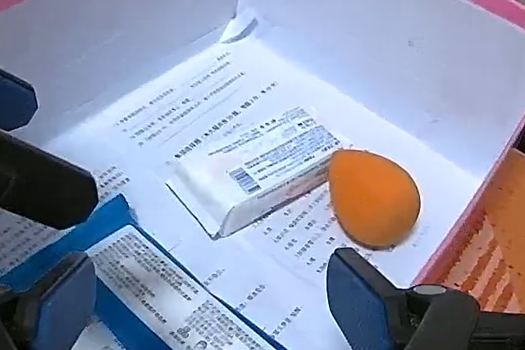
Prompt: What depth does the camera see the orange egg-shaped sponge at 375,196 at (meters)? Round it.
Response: 0.28 meters.

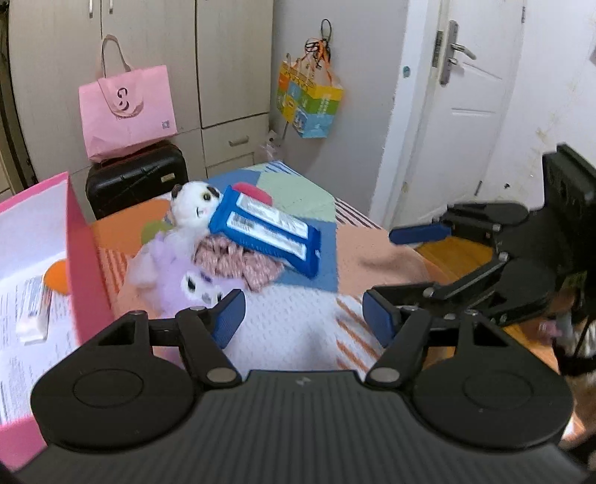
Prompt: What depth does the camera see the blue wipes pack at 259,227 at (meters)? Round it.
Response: 0.30 meters.

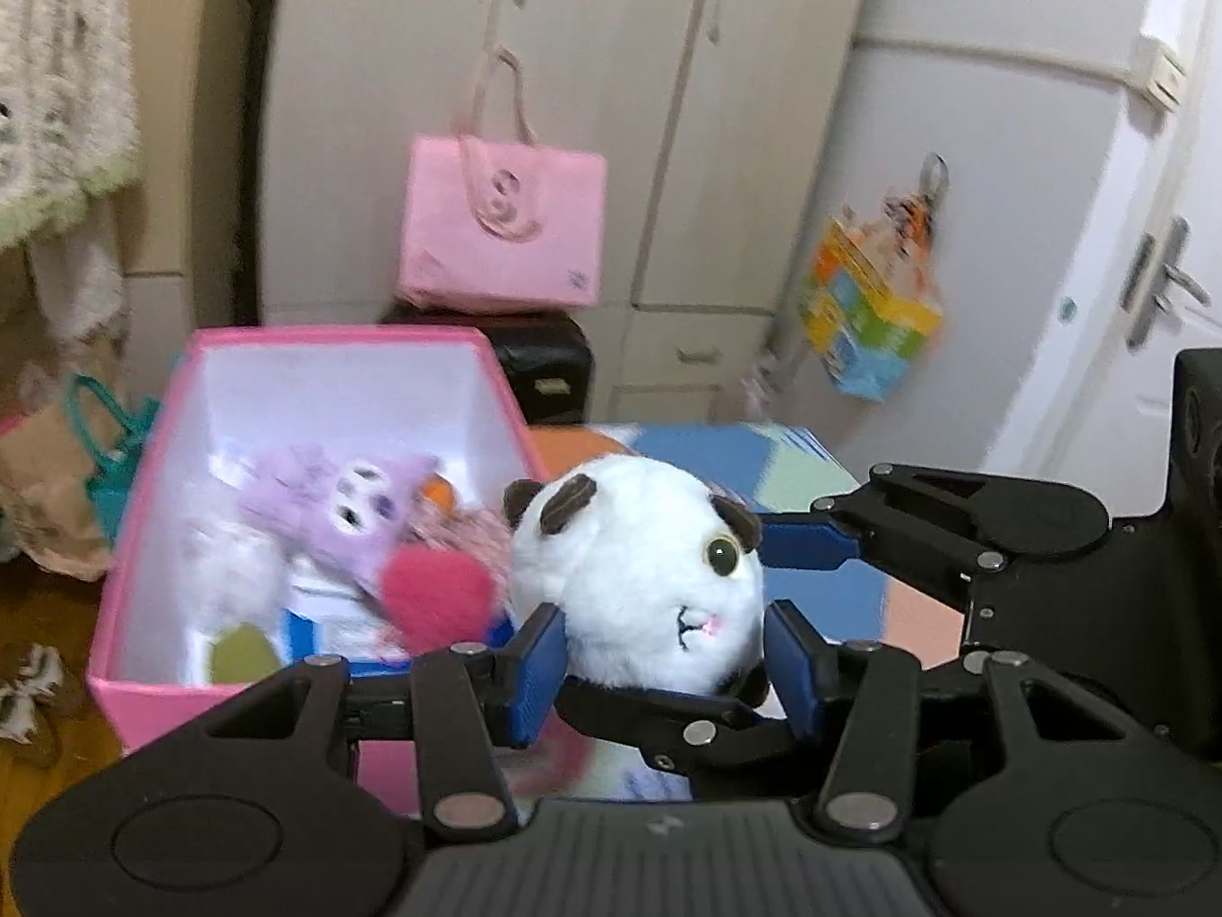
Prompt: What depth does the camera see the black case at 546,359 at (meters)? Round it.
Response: 1.03 meters.

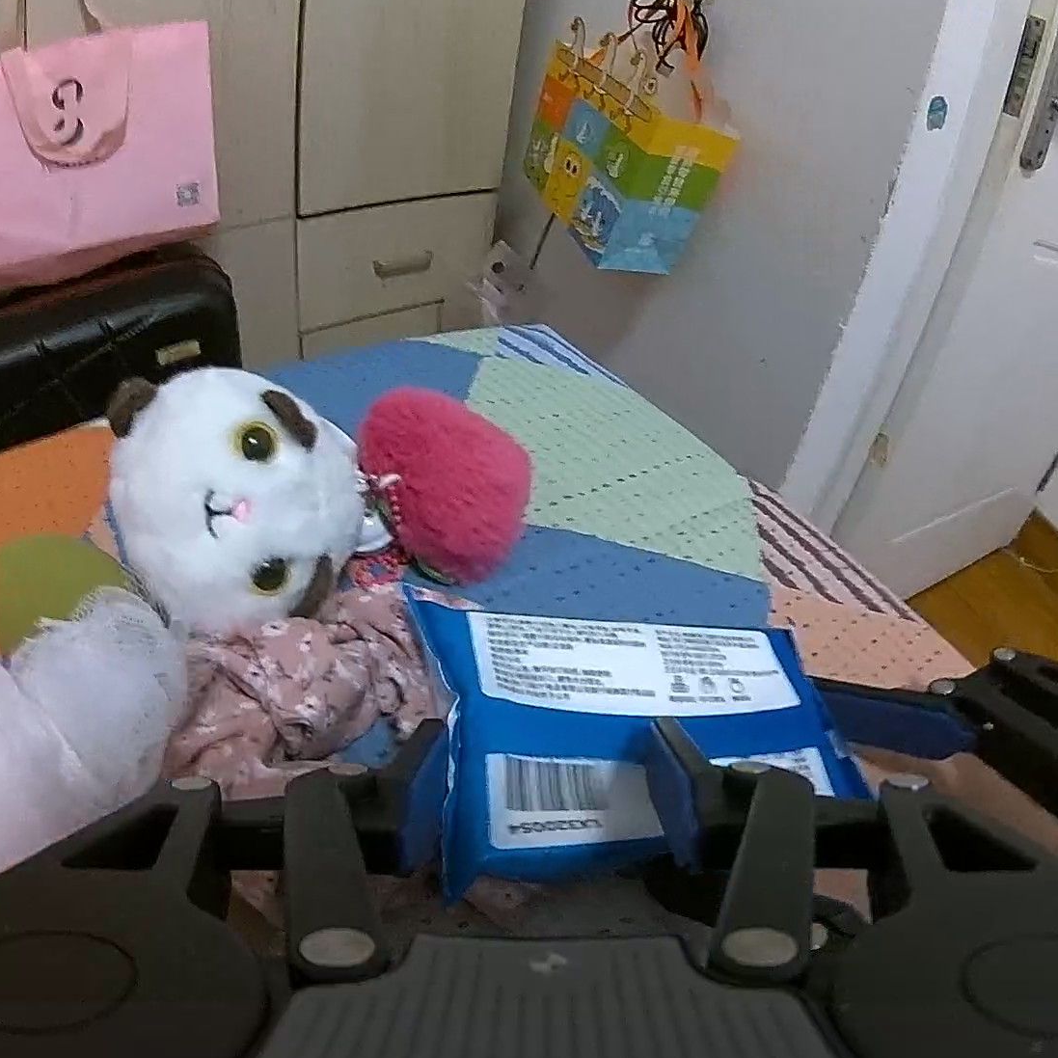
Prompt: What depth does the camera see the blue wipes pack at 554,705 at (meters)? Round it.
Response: 0.17 meters.

